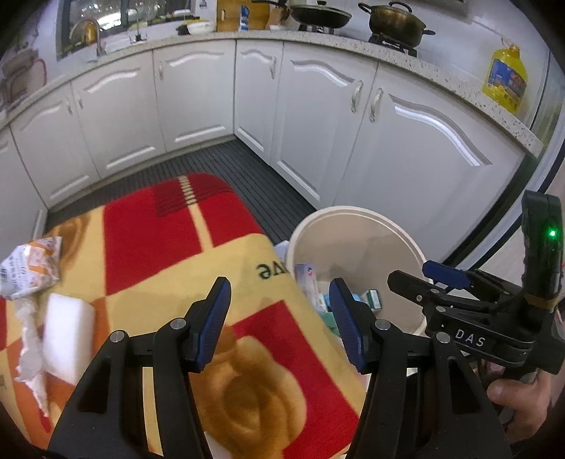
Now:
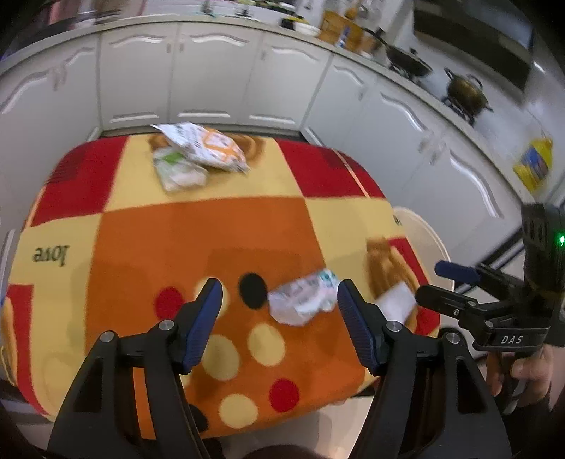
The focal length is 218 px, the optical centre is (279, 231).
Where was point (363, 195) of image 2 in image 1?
[199, 251]
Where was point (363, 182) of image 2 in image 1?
[213, 221]
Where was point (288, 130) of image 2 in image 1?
[221, 137]
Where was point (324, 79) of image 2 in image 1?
[237, 71]
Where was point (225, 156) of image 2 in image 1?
[38, 277]
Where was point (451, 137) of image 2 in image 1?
[387, 78]
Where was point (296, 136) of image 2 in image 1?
[232, 140]
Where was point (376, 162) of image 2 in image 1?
[311, 142]
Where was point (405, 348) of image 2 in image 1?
on the gripper
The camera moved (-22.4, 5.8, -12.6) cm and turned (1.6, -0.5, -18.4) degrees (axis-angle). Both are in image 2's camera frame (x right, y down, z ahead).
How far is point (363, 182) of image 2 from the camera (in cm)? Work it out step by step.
In image 1: (213, 221)
Lens distortion: too large to triangulate
Depth by eye ≈ 37.8 cm
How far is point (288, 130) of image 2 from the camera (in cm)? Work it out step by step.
In image 1: (221, 137)
Lens distortion: too large to triangulate
Depth by eye ≈ 144.6 cm
